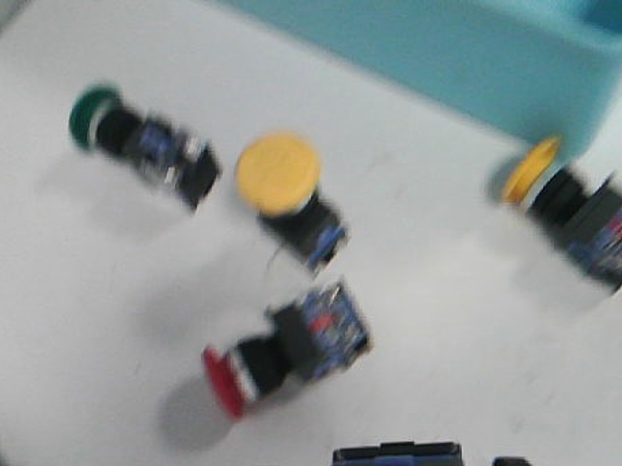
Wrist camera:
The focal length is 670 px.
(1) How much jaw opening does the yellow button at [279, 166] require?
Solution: roughly 3.8 cm
